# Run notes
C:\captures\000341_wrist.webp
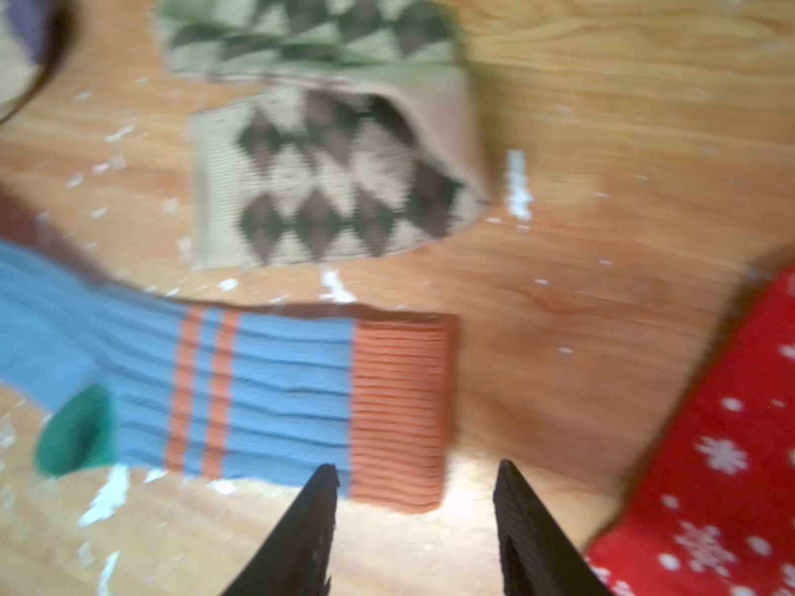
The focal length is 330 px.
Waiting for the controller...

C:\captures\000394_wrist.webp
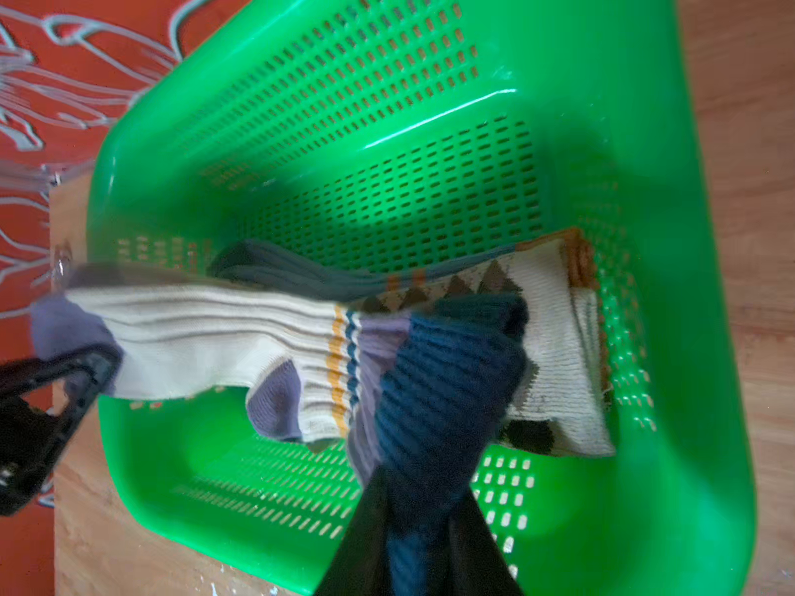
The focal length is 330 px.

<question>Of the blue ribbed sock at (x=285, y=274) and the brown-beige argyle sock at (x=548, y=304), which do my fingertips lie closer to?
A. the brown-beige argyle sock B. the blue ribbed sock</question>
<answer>A</answer>
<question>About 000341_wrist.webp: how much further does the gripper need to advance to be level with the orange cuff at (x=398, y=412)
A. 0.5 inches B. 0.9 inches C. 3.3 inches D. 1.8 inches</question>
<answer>D</answer>
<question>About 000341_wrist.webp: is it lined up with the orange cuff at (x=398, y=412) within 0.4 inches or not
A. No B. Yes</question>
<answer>A</answer>
